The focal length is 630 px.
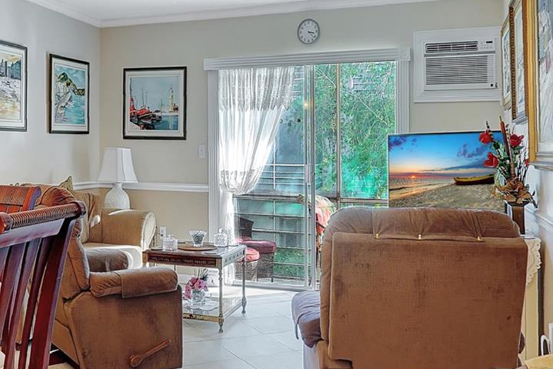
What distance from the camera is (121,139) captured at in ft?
21.6

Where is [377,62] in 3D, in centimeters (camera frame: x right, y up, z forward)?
(88, 111, 599)

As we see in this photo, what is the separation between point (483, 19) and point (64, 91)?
383 centimetres

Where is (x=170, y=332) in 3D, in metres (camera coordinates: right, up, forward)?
(-0.59, -0.81, 3.46)

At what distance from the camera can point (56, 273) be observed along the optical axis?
5.24 feet

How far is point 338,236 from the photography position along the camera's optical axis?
2346mm

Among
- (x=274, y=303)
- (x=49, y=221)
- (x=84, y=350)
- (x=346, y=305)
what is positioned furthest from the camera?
(x=274, y=303)

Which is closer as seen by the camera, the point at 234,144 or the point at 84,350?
the point at 84,350

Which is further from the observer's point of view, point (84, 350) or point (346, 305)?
point (84, 350)

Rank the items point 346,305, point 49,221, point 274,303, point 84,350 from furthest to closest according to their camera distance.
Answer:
point 274,303
point 84,350
point 346,305
point 49,221

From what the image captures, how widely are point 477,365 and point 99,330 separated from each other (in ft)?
5.96

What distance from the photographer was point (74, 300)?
321 centimetres

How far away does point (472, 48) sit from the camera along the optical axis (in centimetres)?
579

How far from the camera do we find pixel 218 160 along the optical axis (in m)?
6.36

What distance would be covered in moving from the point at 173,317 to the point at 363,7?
370 centimetres

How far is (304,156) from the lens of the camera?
622 centimetres

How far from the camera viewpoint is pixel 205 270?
620 cm

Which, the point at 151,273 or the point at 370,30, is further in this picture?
the point at 370,30

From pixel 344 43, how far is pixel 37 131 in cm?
294

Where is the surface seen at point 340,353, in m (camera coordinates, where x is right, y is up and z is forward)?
(0.22, -0.62, 2.41)

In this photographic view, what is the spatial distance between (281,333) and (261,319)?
1.33ft

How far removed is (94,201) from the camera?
5729 millimetres

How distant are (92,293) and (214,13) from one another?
385 centimetres
